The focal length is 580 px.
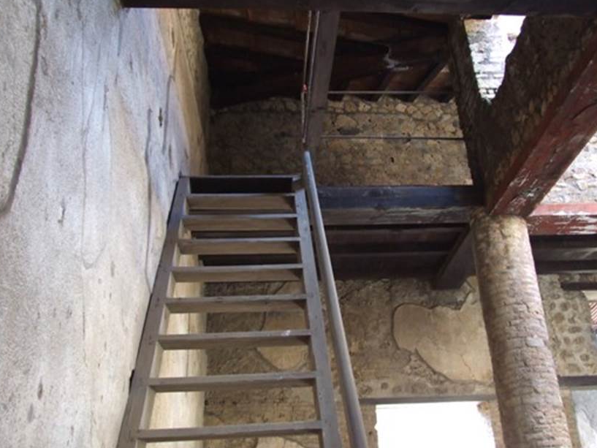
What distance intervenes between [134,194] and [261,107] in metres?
4.80

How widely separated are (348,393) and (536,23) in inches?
143

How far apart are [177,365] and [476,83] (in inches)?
151

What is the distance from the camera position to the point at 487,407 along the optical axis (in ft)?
23.3

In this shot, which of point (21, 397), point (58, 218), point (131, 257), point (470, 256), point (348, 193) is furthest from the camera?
point (470, 256)

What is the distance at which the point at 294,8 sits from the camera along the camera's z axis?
319 centimetres

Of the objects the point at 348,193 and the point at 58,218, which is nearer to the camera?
the point at 58,218

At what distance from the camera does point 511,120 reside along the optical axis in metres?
4.80

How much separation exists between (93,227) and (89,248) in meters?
0.10

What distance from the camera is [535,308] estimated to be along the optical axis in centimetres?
478

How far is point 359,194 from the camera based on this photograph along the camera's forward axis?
217 inches

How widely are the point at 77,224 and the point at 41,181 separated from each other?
0.38 meters

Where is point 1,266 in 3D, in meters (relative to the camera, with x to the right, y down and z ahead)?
(-0.80, 0.11, 1.61)

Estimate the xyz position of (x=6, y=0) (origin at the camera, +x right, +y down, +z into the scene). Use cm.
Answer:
(-82, -63, 166)

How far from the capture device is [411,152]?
7.54 meters

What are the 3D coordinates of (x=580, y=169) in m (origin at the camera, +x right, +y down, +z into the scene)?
(2.91, -0.57, 5.90)

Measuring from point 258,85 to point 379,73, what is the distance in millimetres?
1636

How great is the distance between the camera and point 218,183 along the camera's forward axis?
4.97 metres

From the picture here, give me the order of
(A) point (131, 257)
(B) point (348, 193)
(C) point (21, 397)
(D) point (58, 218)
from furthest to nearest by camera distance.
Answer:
(B) point (348, 193), (A) point (131, 257), (D) point (58, 218), (C) point (21, 397)

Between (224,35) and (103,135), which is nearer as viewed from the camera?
(103,135)

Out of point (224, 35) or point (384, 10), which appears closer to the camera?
point (384, 10)

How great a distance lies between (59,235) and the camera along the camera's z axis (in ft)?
6.74

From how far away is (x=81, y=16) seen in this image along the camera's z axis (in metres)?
2.36
